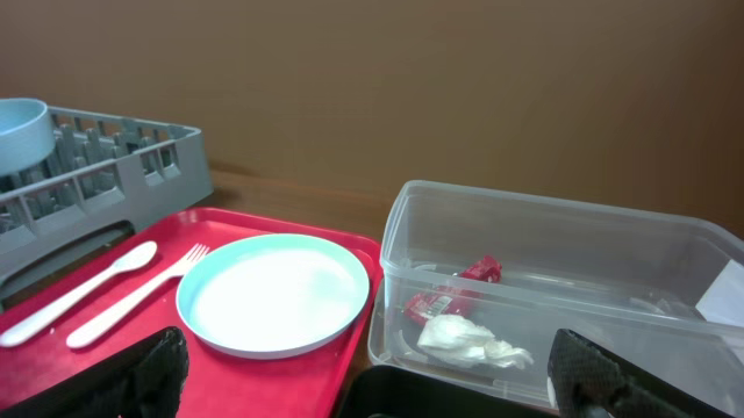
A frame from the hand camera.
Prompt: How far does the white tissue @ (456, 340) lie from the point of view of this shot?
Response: 29.5 cm

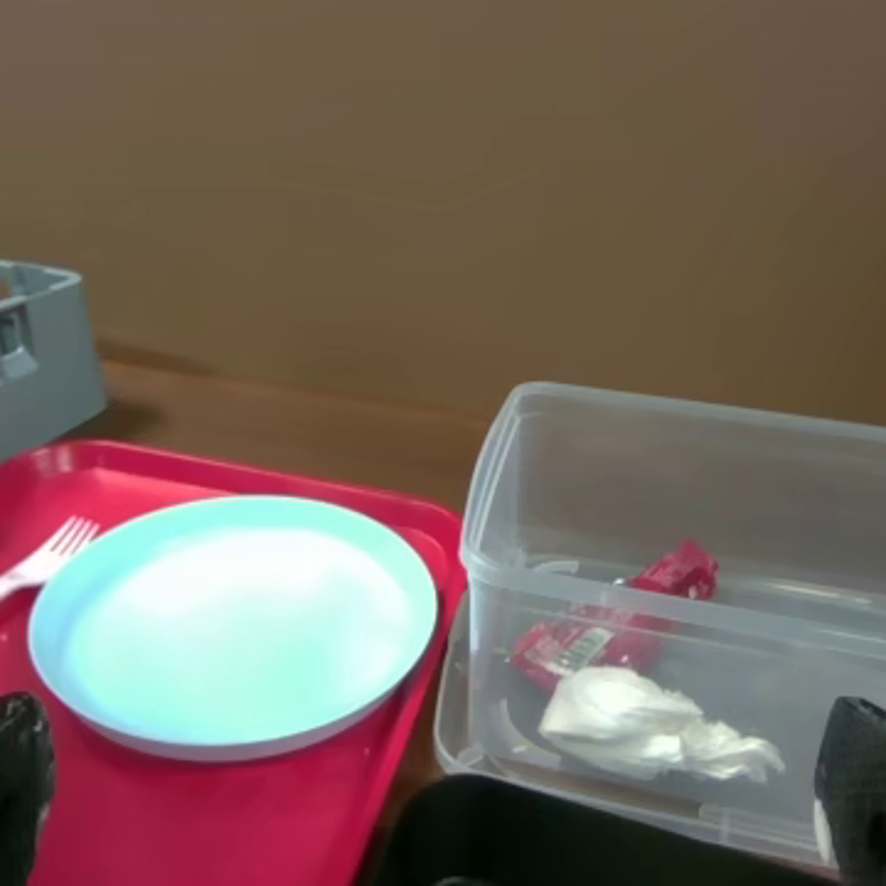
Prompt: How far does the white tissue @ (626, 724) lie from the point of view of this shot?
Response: 29.6 cm

